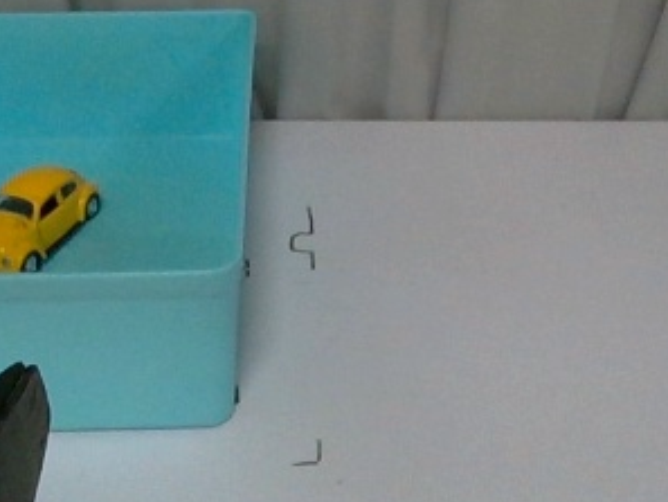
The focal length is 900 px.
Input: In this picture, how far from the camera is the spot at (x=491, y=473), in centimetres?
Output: 42.3 centimetres
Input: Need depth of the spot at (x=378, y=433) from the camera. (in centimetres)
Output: 44.0 centimetres
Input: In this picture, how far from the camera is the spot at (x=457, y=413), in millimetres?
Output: 451 millimetres
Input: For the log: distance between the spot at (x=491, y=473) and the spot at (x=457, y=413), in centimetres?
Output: 3.8 centimetres
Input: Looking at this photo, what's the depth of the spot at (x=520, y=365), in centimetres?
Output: 48.1 centimetres
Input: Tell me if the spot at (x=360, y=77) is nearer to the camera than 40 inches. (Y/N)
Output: Y
